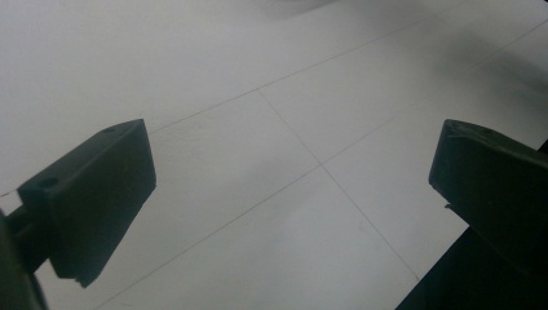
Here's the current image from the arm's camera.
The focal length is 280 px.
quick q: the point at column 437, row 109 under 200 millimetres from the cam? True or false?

False

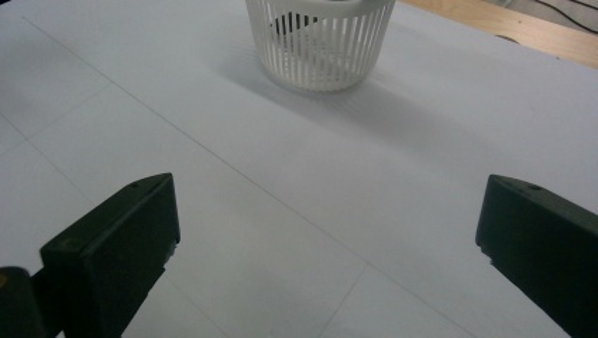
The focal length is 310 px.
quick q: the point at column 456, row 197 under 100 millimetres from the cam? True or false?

False

